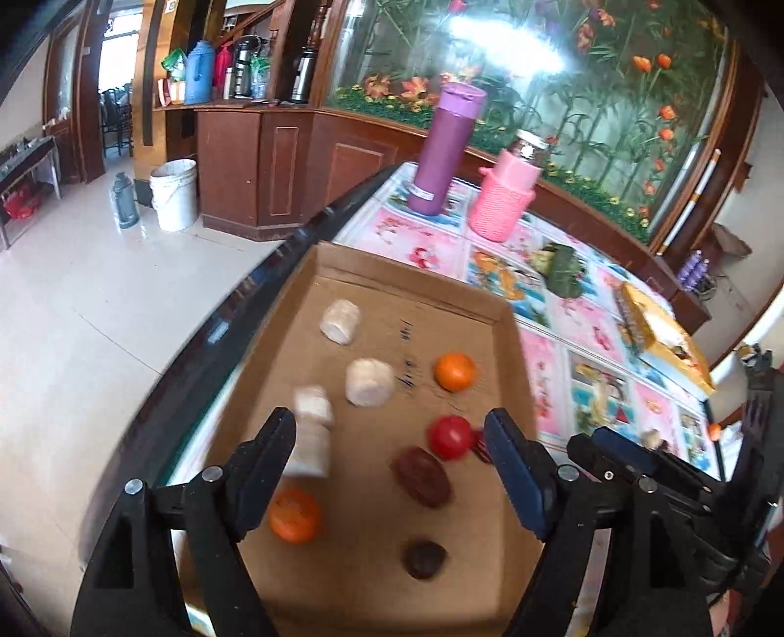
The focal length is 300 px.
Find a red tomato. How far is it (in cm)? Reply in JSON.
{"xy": [450, 437], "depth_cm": 18.9}
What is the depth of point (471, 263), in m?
0.391
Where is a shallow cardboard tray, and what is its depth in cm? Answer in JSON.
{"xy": [417, 275], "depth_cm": 28.6}
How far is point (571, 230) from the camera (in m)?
1.155
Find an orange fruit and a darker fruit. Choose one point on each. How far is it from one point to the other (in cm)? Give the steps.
Orange fruit: pixel (456, 371), depth ≈ 22.8 cm
Darker fruit: pixel (424, 559), depth ≈ 13.6 cm
Gap in the image plane ≈ 10.5 cm
Depth gap = 22.8 - 13.6 = 9.2 cm
Straight-line distance = sqrt(gap in the image plane^2 + depth gap^2) = sqrt(10.5^2 + 9.2^2) = 14.0 cm
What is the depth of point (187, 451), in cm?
15.9
